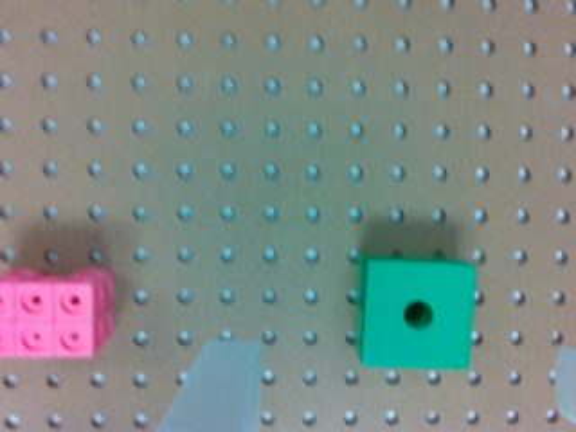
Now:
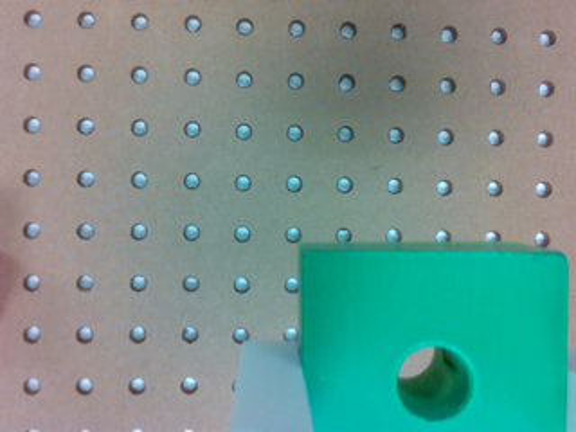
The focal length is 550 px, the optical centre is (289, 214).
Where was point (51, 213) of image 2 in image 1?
[157, 241]
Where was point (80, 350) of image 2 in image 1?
[180, 350]
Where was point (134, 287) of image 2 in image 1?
[223, 299]
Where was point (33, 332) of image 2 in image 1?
[141, 336]
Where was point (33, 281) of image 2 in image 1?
[141, 296]
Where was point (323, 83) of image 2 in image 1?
[377, 133]
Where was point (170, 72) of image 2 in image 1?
[253, 125]
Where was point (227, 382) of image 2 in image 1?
[298, 376]
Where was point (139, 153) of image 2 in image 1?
[228, 192]
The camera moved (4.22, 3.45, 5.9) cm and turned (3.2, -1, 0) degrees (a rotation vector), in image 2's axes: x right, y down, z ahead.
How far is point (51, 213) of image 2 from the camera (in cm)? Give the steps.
Same point in image 1: (157, 241)
Lens distortion: small
Corrected for the turn = (157, 241) rotated by (-3.2, 1, 0) degrees = (167, 272)
Shift in x = 167 - 51 = 116 px
Pixels from centre = 167 - 289 = -122 px
Depth = (focal length * move right - pixels from centre * move ahead) / shift = (550 * 4.22 - (-122) * 5.9) / 116 = (2321 - (-719.8)) / 116 = 3040.8 / 116 = 26.2 cm
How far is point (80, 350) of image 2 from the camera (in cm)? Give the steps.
Same point in image 1: (180, 350)
Lens distortion: small
Corrected for the turn = (180, 350) rotated by (-3.2, 1, 0) degrees = (188, 383)
Shift in x = 188 - 80 = 108 px
Pixels from centre = 188 - 289 = -101 px
Depth = (focal length * move right - pixels from centre * move ahead) / shift = (550 * 4.22 - (-101) * 5.9) / 108 = (2321 - (-595.9)) / 108 = 2916.9 / 108 = 27.0 cm
